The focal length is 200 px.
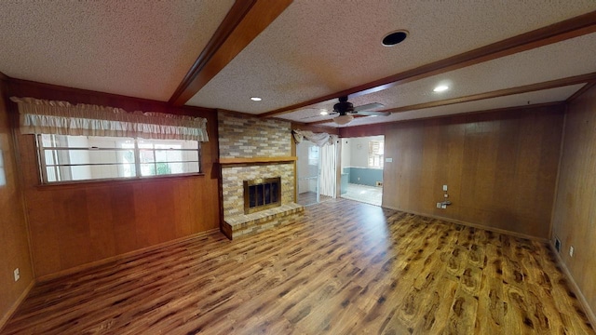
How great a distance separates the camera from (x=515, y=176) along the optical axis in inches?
132

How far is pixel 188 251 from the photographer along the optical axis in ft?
9.55

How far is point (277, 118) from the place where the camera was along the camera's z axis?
169 inches

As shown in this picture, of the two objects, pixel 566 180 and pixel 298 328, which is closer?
pixel 298 328

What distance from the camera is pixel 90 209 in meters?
2.49

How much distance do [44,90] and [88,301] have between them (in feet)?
7.59

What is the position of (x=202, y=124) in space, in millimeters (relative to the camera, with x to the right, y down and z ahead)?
(-1579, -716, 3240)

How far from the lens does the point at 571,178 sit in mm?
2508

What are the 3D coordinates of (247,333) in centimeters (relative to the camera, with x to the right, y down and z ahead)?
(-42, 139, 164)

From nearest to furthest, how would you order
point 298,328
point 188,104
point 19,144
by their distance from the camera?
point 298,328 < point 19,144 < point 188,104

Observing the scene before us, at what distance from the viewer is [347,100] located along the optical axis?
2.64 meters

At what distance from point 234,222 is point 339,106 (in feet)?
8.25

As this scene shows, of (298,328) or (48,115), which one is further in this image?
(48,115)

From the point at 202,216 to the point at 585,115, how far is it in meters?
5.34

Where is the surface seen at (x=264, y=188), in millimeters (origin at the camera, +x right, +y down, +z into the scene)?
(-707, 436, 4074)

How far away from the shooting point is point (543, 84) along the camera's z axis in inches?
83.6

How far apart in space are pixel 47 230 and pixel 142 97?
1891mm

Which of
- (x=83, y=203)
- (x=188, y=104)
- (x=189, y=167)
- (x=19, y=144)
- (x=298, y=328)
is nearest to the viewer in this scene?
(x=298, y=328)

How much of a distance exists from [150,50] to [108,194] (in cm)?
218

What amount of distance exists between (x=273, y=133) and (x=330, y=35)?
3.10 m

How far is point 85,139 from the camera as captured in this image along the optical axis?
3.37 metres

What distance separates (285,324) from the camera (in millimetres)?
1722

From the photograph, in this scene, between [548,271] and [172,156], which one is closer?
[548,271]
